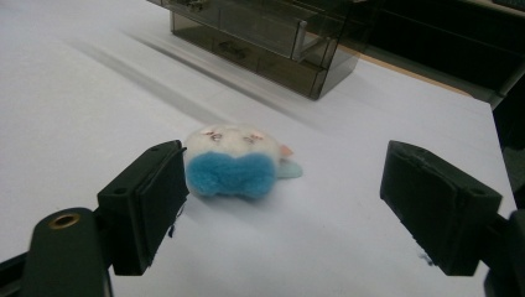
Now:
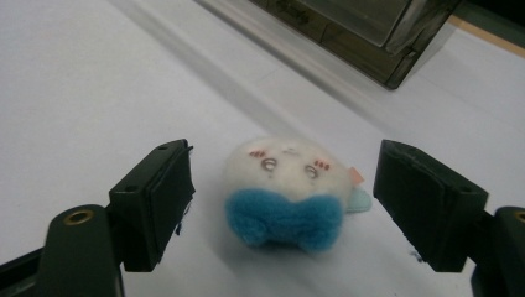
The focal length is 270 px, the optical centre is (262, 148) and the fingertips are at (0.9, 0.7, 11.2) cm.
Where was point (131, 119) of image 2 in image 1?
[105, 128]
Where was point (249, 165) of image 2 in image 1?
[202, 138]
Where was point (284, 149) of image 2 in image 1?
[227, 128]
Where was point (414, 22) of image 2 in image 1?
[312, 45]
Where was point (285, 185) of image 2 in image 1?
[229, 147]
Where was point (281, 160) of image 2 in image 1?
[225, 134]
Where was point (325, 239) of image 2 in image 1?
[262, 183]
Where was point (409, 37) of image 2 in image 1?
[307, 52]
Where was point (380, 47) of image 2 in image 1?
[289, 58]
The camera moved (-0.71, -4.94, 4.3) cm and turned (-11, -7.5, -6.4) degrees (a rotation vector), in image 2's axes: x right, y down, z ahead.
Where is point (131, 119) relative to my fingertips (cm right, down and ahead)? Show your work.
In image 1: (105, 128)
Lens distortion: small
Without the rotation = (105, 128) rotated by (11, 7.5, 6.4) degrees = (150, 62)
Disparity in y = 62 - 119 = -57 px
Pixels from centre = 62 - 148 = -86 px
Depth = (focal length * move down - pixels from centre * move ahead) / disparity = (270 * (-4.94) - (-86) * 4.3) / (-57) = (-1333.8 - (-369.8)) / (-57) = -964 / (-57) = 16.9 cm
Right of the camera = (x - centre x) * depth / focal length = (131 - 262) * 16.9 / 270 = -8.2 cm
Down from the camera = (y - centre y) * depth / focal length = (119 - 148) * 16.9 / 270 = -1.8 cm
Offset = (right, down, depth) - fingertips = (-8.2, -1.8, 16.9) - (0.9, 0.7, 11.2) = (-9.1, -2.5, 5.7) cm
Between the fingers? no
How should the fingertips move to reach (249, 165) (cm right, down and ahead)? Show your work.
In image 1: (202, 138)
Lens distortion: small
Without the rotation = (202, 138) rotated by (11, 7.5, 6.4) degrees = (242, 81)
Disparity in y = 81 - 165 = -84 px
Pixels from centre = 81 - 148 = -67 px
Depth = (focal length * move down - pixels from centre * move ahead) / disparity = (270 * (-4.94) - (-67) * 4.3) / (-84) = (-1333.8 - (-288.1)) / (-84) = -1045.7 / (-84) = 12.4 cm
Right of the camera = (x - centre x) * depth / focal length = (249 - 262) * 12.4 / 270 = -0.6 cm
Down from the camera = (y - centre y) * depth / focal length = (165 - 148) * 12.4 / 270 = 0.8 cm
Offset = (right, down, depth) - fingertips = (-0.6, 0.8, 12.4) - (0.9, 0.7, 11.2) = (-1.5, 0.1, 1.2) cm
Between the fingers? maybe
